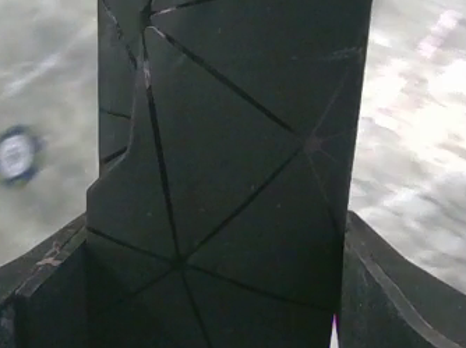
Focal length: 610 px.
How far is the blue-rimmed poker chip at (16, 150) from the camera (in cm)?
39.0
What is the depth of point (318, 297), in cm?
12.3
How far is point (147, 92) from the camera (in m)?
0.115
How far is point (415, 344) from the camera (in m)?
0.073
